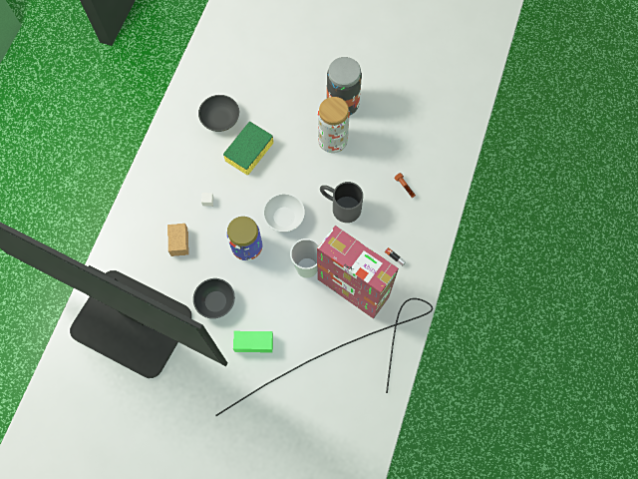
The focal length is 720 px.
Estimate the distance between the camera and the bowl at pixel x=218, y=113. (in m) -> It's roughly 1.7 m from the lens.
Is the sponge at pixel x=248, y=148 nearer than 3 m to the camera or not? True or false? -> True.
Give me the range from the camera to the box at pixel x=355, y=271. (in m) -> Roughly 1.4 m from the viewpoint.
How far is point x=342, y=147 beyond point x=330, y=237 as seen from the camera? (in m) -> By about 0.3 m.
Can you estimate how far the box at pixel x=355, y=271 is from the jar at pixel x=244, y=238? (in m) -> The distance is about 0.3 m.
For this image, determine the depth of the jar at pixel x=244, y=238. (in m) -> About 1.5 m.
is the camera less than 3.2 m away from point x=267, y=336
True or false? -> True.
